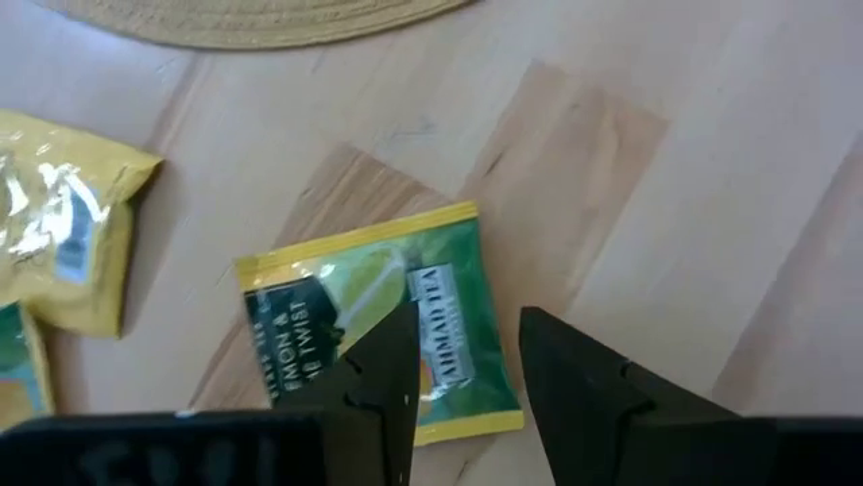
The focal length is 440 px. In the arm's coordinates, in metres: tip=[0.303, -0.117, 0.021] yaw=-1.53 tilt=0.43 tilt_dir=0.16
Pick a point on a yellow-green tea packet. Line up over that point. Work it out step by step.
Yellow-green tea packet: pixel (24, 382)
Where the gripper would land: (473, 317)
Error right in the image ≈ -0.154 m
Error up in the image ≈ -0.024 m
Image right, in the arm's axes = (cos(yaw), sin(yaw)) = (cos(-1.53), sin(-1.53)) = (0.041, -0.999)
Image up, in the arm's axes = (-sin(yaw), cos(yaw)) = (0.999, 0.041)
Move = error right × image right + error up × image up = -0.154 × (0.041, -0.999) + (-0.024) × (0.999, 0.041) = (-0.030, 0.153) m
Goal = tip + move = (0.303, -0.117) + (-0.030, 0.153) = (0.273, 0.036) m
Distance to move = √((-0.030)² + 0.153²) = 0.156 m
Lined up to begin with (within 0.02 m)? 0.156 ≥ 0.02, so no
